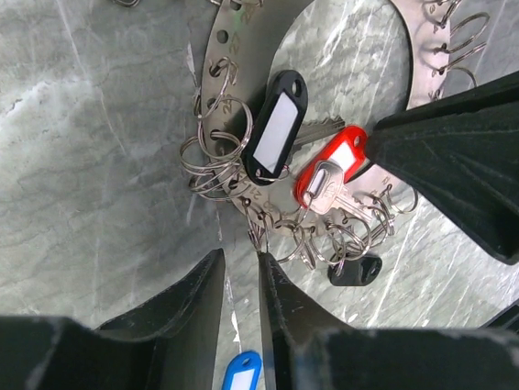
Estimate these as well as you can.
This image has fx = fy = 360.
If the image is covered over from the top downward, is the black tag at pixel (279, 121) hidden before the silver key at pixel (325, 194)?
Answer: yes
Looking from the bottom of the picture upward, is the black tag at pixel (279, 121) seen later than the silver key at pixel (325, 194)?
Answer: yes
